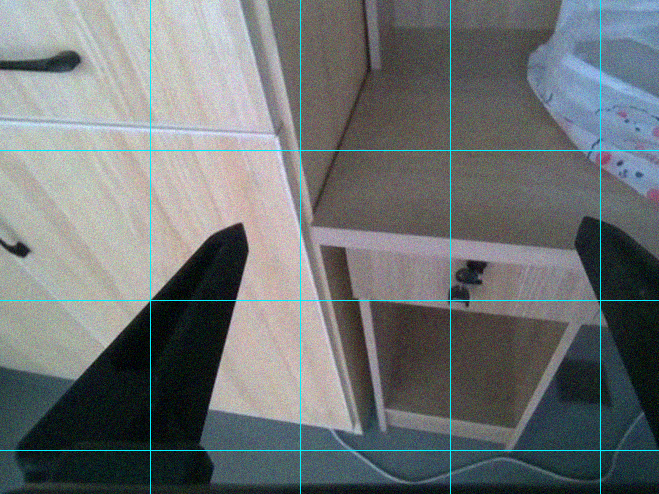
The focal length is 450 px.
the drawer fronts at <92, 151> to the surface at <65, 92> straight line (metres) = 0.06
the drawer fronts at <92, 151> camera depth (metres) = 0.45
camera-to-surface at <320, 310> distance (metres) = 0.58
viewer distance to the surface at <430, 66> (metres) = 0.63
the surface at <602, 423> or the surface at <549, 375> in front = surface at <549, 375>
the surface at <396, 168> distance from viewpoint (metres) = 0.51
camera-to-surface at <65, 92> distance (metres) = 0.41
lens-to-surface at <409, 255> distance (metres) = 0.47
